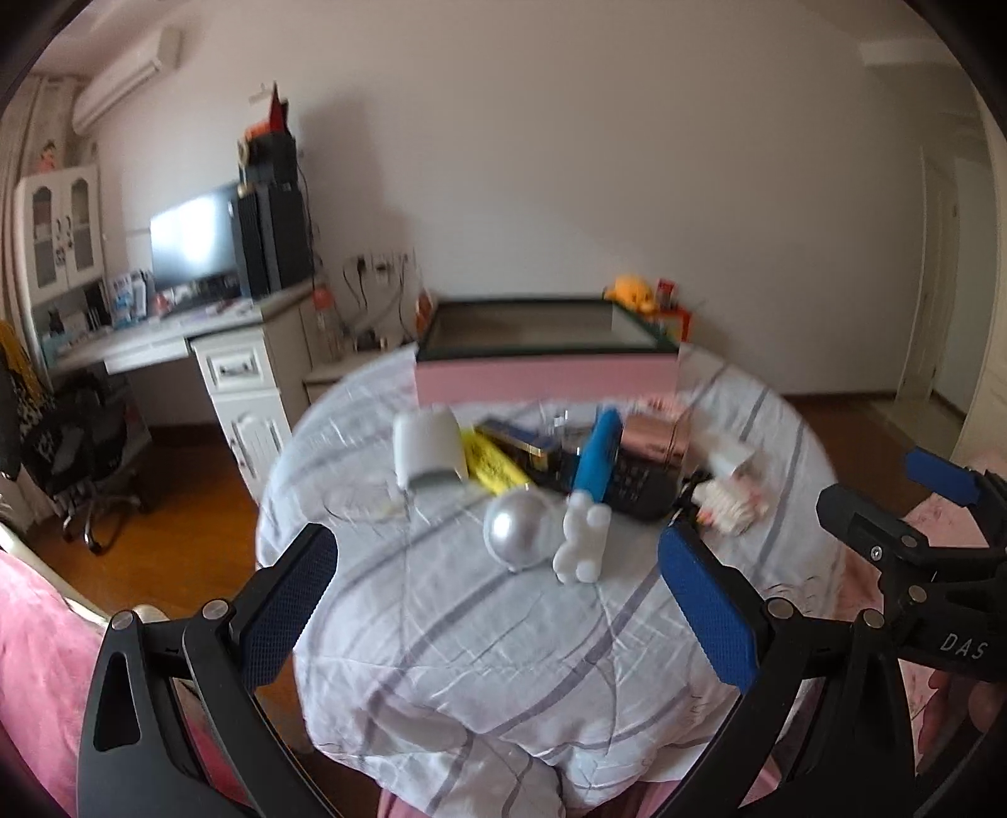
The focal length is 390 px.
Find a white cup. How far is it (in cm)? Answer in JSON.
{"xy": [428, 453], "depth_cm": 27.2}
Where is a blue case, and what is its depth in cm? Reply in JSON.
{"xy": [598, 455], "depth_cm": 24.8}
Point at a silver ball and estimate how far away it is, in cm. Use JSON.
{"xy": [522, 528], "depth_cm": 20.1}
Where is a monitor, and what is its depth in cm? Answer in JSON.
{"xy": [191, 242], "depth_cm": 110.1}
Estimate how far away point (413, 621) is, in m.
0.181
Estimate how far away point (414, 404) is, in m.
0.395
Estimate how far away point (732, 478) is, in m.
0.232
